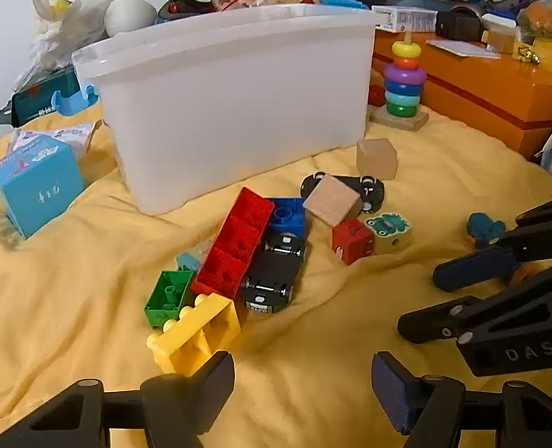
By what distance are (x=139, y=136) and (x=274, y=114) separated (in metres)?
0.114

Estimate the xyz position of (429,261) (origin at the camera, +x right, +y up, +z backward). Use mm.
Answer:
(102, -24, -237)

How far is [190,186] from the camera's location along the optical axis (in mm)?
307

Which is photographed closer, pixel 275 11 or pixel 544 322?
pixel 544 322

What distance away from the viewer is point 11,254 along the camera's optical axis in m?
0.270

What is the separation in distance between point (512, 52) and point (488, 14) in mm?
89

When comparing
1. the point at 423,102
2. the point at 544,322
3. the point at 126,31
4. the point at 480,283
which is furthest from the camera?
the point at 126,31

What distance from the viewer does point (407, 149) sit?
36.1 cm

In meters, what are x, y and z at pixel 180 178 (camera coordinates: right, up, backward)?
(-0.077, 0.038, -0.298)

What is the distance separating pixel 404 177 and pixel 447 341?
0.580 feet

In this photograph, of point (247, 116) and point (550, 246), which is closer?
point (550, 246)

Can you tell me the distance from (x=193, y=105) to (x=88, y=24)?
0.479 m

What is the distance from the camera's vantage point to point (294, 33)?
0.889ft

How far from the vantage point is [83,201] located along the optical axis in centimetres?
32.8

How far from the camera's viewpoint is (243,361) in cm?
19.0

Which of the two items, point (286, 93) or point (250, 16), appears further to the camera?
point (250, 16)

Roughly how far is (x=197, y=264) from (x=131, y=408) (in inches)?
5.87

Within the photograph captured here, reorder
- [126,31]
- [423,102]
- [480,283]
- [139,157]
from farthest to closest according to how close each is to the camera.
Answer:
[126,31]
[423,102]
[139,157]
[480,283]

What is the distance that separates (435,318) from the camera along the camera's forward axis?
17.1 cm

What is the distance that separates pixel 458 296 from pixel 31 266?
312mm

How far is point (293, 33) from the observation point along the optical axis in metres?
0.271

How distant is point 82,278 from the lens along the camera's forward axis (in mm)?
241

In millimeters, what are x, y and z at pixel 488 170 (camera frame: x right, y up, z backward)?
(205, 58, -326)
